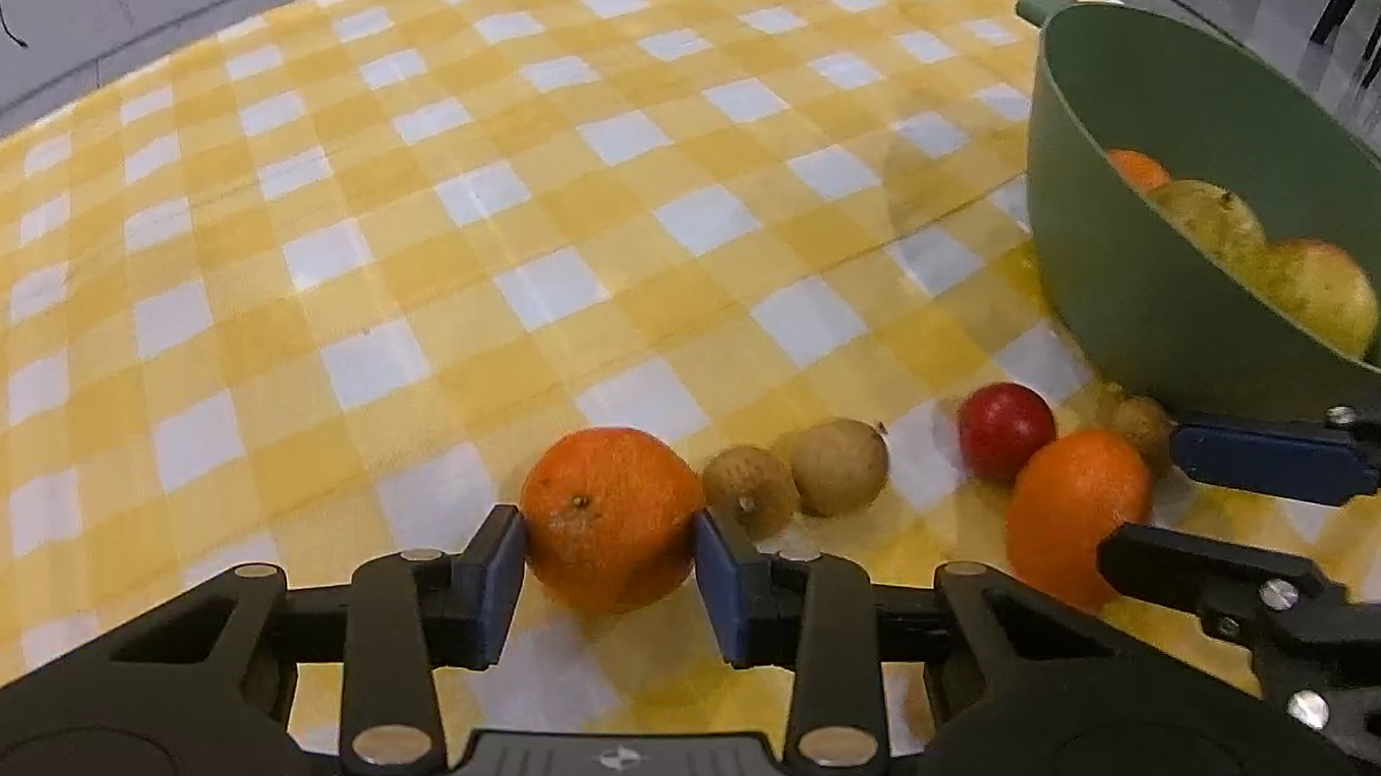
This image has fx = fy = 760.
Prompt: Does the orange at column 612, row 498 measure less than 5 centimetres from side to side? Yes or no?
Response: yes

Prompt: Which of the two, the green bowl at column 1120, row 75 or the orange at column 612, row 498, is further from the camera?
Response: The green bowl is more distant.

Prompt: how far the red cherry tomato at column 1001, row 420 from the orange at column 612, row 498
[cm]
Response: approx 11.9 centimetres

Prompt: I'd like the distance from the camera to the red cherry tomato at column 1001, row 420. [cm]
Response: It's 19.4 centimetres away.

